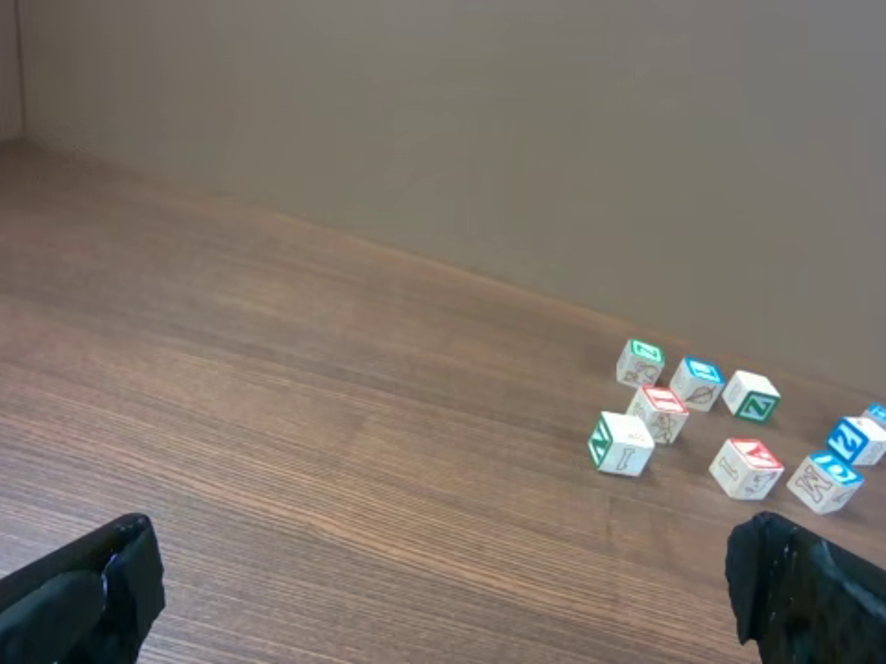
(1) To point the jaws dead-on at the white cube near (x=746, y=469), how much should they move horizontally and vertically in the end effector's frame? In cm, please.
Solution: 19.7 right / 18.9 down
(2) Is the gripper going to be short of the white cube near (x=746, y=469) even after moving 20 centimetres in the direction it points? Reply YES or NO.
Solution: YES.
